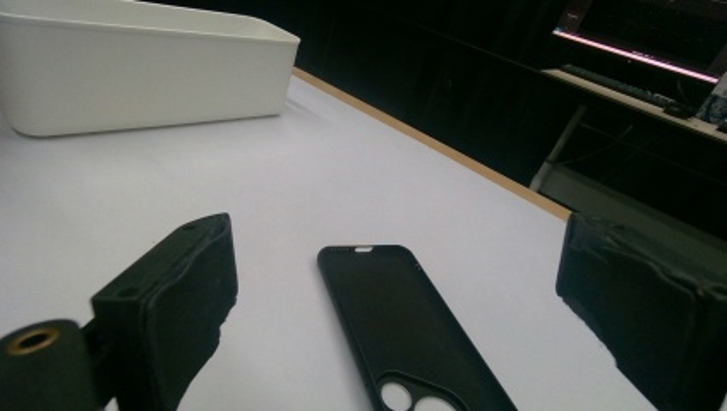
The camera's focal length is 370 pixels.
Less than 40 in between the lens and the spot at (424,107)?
No
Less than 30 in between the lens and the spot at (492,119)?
No
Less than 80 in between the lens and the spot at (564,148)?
Yes
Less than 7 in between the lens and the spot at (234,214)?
No
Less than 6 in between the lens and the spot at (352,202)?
No
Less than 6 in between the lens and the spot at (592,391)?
No
